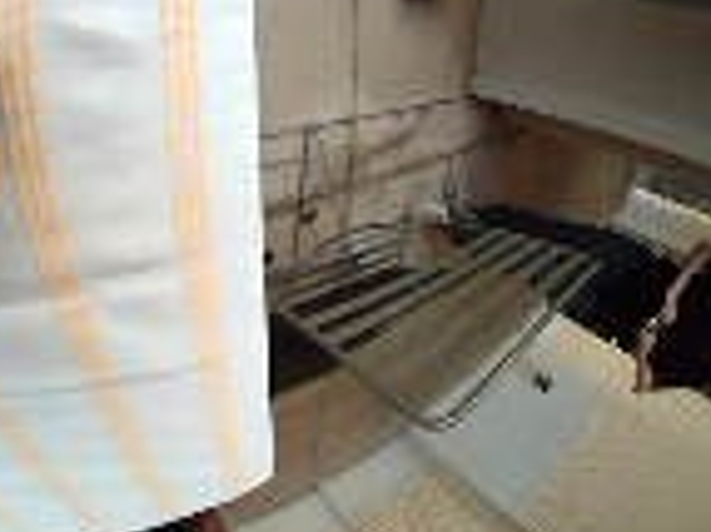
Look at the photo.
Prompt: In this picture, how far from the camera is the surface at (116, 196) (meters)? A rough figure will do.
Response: Roughly 0.13 m from the viewpoint.

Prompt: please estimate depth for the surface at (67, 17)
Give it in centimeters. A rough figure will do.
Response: Roughly 8 cm from the viewpoint.

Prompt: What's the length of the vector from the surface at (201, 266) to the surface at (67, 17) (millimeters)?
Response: Estimated: 129 mm.

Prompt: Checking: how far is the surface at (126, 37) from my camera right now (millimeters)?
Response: Somewhere near 101 mm.

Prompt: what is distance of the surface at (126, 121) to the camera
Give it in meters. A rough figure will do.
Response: It's roughly 0.12 m from the lens.

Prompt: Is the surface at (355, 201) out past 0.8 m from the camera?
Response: Yes.

